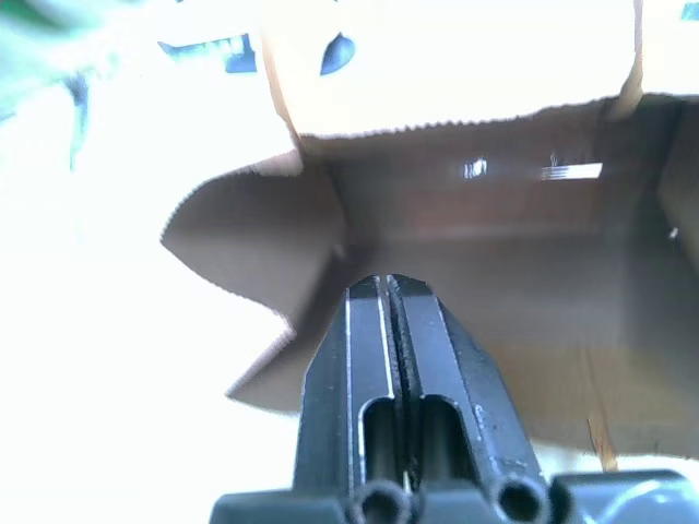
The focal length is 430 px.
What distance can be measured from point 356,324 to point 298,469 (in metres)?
0.03

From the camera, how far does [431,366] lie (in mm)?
64

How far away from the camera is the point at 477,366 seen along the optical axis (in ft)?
0.22

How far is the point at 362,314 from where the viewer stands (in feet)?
0.24

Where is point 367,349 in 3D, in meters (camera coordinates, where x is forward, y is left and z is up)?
(0.068, -0.004, -0.014)

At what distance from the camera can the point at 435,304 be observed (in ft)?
0.25

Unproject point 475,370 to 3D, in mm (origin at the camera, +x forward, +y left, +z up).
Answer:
(66, -20, -17)

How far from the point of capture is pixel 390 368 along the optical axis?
0.213 feet

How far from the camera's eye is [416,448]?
0.197 ft

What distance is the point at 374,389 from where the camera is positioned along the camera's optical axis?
0.06 m

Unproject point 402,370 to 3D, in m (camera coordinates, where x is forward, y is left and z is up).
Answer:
(0.066, -0.009, -0.017)

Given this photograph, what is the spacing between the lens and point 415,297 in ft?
0.26

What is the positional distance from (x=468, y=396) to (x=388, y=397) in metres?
0.01

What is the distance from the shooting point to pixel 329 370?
6.7cm
